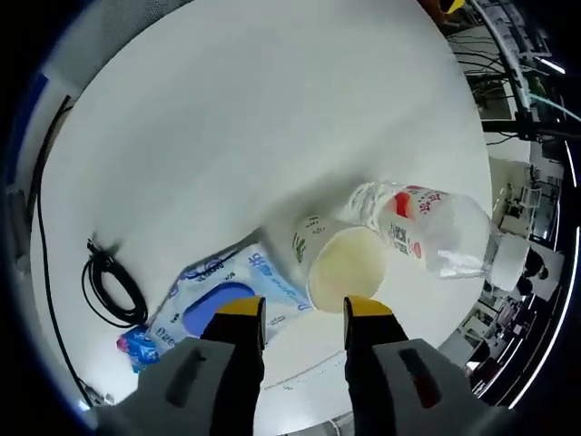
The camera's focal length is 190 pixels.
- Which of the bottle seen at (x=436, y=232) and pixel (x=272, y=194) is the camera farther from?
- pixel (x=272, y=194)
- Which of pixel (x=290, y=357) and the wipes pack seen at (x=222, y=295) is the camera farther from?
- pixel (x=290, y=357)
- Which of pixel (x=300, y=99) and pixel (x=369, y=263) is the camera farther from?
- pixel (x=300, y=99)
- Which of pixel (x=238, y=133) and pixel (x=335, y=155) is the camera farther from?
- pixel (x=335, y=155)
